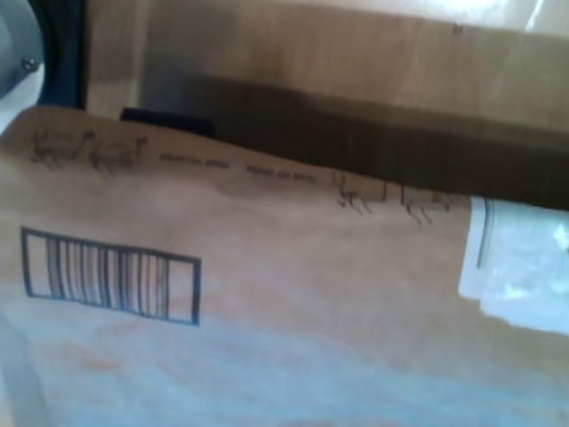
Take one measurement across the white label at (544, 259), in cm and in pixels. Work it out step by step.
Real span ≈ 4.6 cm
Edge pixels: (533, 329), (553, 210)
Apparent span = √((553 − 533)² + (329 − 210)²) = 121 px
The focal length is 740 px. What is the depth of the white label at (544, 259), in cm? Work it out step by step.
Depth = focal length × real span ÷ apparent span = 740 × 4.6 ÷ 121 = 28.1 cm
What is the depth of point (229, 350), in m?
0.323
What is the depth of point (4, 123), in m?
0.388
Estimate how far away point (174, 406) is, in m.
0.381
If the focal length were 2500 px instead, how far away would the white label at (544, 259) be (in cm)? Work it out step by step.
Depth = focal length × real span ÷ apparent span = 2500 × 4.6 ÷ 121 = 95.0 cm
